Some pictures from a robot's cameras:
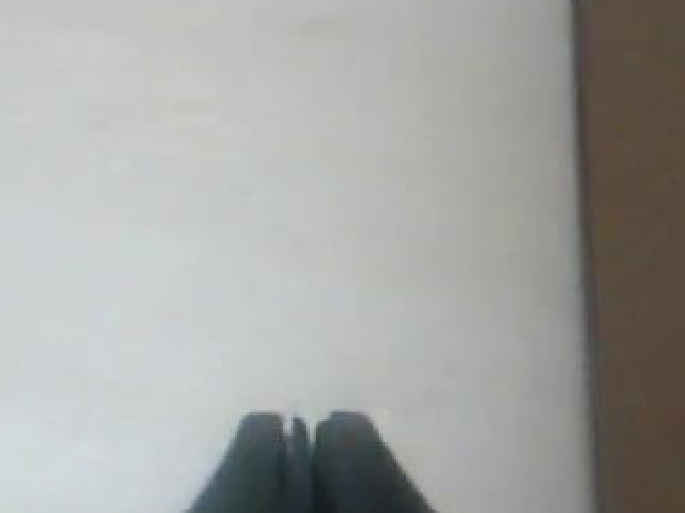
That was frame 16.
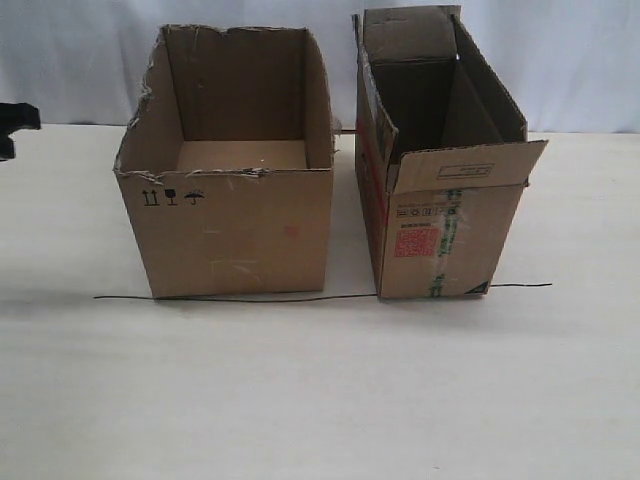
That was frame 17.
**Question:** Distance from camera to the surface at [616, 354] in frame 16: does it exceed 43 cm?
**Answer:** No.

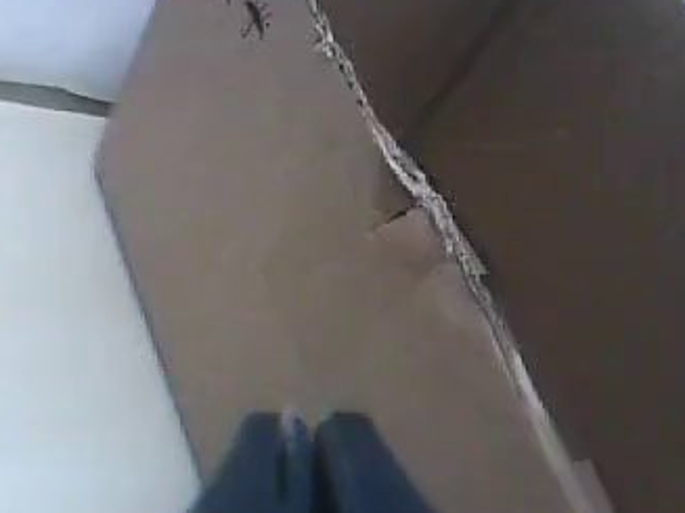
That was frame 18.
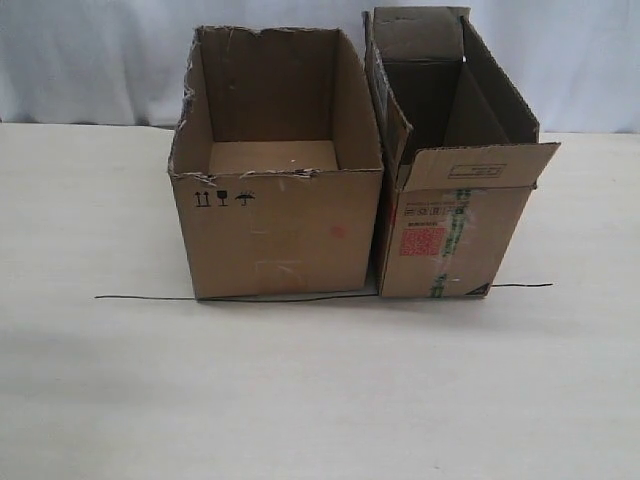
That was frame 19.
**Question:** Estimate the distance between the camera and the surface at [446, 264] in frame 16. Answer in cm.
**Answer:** Roughly 33.3 cm.

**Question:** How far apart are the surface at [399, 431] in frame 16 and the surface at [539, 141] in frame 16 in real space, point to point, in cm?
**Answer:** Roughly 11.8 cm.

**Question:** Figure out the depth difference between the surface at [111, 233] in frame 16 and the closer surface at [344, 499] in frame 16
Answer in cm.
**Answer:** Roughly 21.4 cm.

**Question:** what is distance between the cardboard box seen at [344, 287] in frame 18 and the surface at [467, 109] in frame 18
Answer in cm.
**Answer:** Roughly 26.7 cm.

